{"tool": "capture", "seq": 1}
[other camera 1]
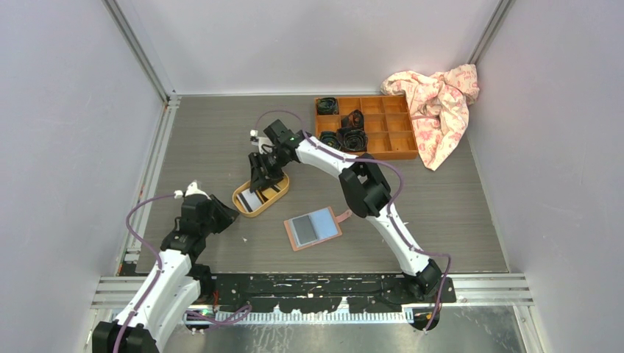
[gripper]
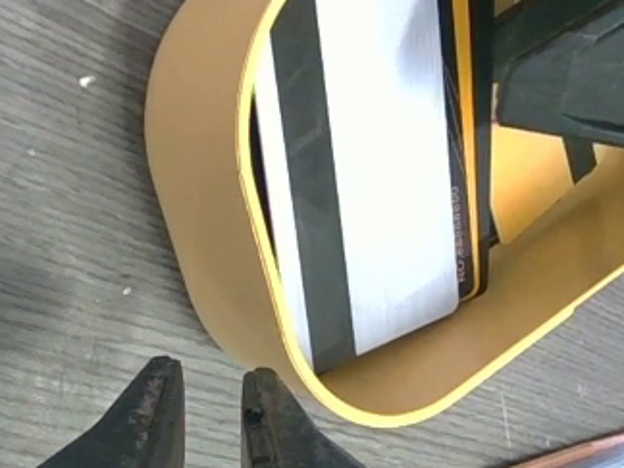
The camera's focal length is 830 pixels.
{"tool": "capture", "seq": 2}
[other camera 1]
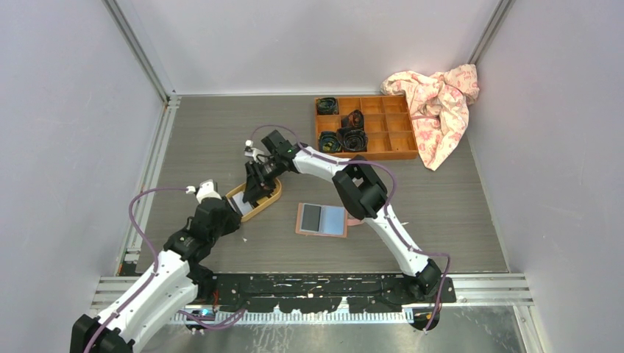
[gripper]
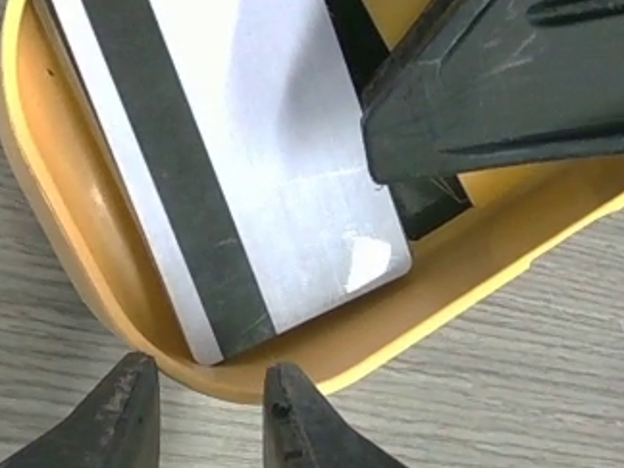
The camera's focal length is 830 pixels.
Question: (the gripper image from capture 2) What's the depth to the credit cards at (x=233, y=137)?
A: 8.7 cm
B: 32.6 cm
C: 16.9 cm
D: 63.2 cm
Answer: C

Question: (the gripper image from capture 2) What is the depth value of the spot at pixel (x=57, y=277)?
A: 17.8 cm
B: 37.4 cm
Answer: A

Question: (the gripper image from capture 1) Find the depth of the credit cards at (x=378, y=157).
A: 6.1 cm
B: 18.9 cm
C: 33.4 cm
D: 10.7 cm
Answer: B

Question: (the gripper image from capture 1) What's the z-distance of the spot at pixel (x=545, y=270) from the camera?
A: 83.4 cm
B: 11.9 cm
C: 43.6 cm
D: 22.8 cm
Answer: D

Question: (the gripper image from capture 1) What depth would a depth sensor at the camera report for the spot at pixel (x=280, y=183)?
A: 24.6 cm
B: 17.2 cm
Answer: B

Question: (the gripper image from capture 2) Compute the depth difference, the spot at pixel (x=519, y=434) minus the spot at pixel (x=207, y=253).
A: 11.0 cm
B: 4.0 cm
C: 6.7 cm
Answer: C

